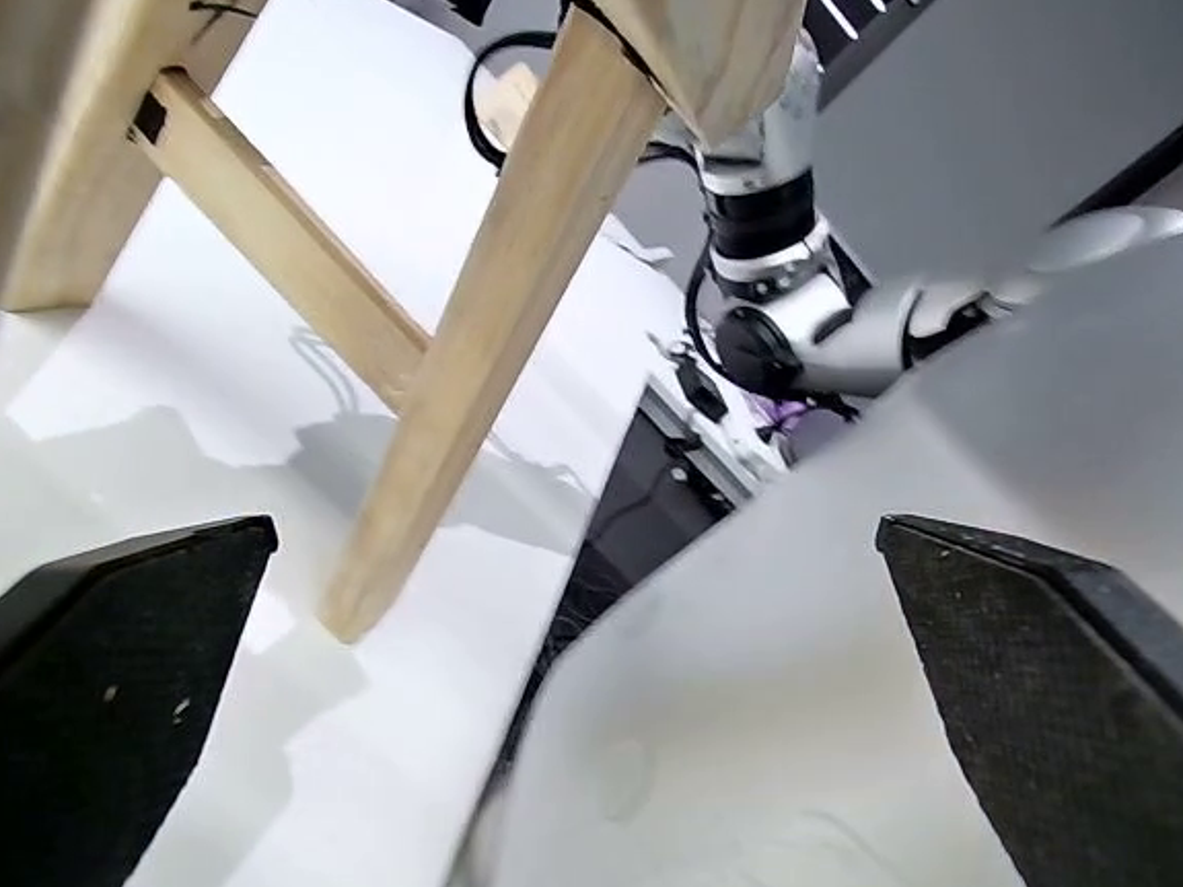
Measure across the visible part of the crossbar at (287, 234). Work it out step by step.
Physical size ≈ 2.8 cm
Opposite edges: (254, 266), (312, 211)
Size in pixels = √((312 - 254)² + (266 - 211)²) = 80 px
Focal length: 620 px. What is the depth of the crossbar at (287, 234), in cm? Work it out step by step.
Distance = focal length · physical size / size in pixels = 620 · 2.8 / 80 = 21.7 cm
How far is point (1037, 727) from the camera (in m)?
0.066
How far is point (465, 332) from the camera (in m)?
0.178
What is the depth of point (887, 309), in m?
0.365
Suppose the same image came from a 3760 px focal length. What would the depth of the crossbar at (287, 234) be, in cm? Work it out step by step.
Distance = focal length · physical size / size in pixels = 3760 · 2.8 / 80 = 131.6 cm
